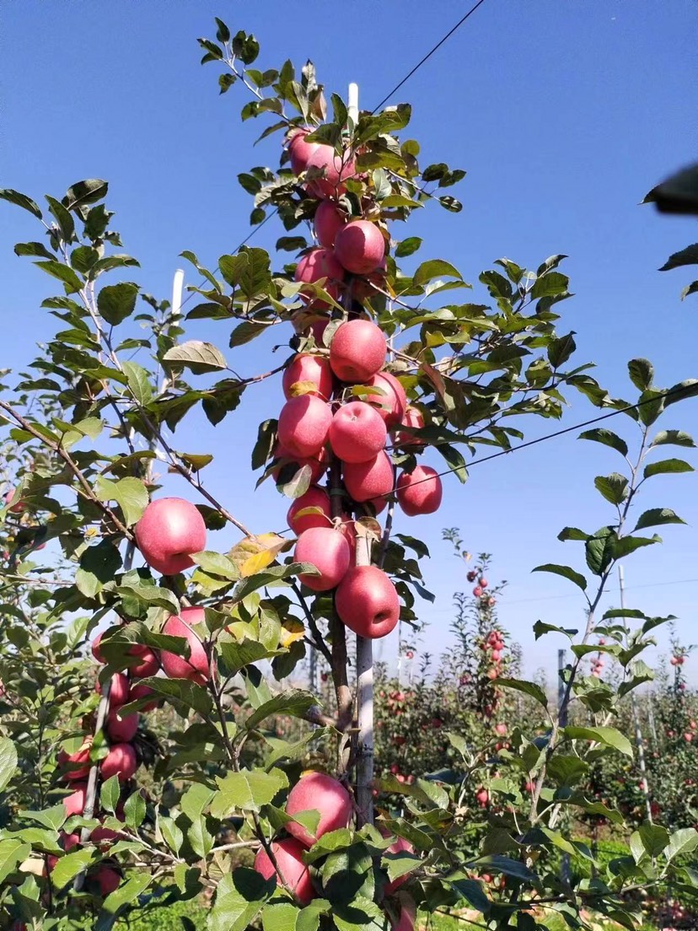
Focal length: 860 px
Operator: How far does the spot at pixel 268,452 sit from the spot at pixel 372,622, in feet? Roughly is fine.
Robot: 1 foot.
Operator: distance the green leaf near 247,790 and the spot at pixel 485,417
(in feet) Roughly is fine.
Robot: 2 feet.
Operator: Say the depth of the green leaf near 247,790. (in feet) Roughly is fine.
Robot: 3 feet.
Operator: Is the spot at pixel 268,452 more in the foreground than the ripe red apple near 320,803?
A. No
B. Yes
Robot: A
